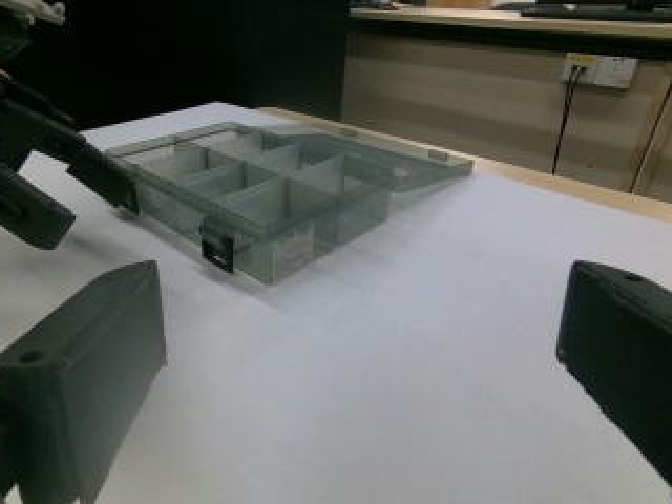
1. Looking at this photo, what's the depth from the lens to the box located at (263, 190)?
Approximately 30.5 centimetres.
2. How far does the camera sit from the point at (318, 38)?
Somewhere near 116.4 centimetres.
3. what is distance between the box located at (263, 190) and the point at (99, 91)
60.8 centimetres
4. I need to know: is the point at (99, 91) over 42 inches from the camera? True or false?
false
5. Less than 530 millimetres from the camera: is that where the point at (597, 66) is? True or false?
false
